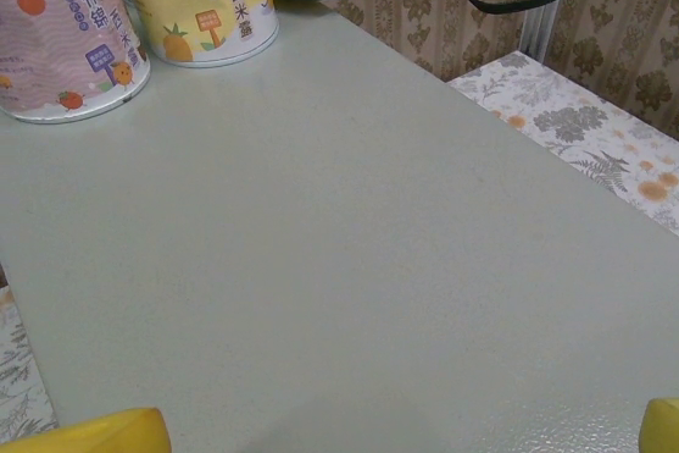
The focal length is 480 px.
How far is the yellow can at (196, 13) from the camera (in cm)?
24.5
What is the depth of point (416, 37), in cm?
77.8
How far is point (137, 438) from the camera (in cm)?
8.4
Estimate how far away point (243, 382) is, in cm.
14.7
